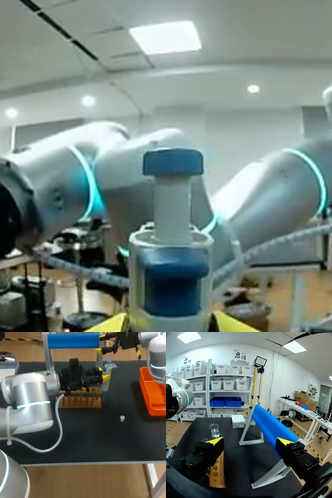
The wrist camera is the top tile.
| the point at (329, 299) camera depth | 2.97 metres |
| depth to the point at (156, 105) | 5.27 metres |
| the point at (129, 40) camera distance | 3.14 metres |
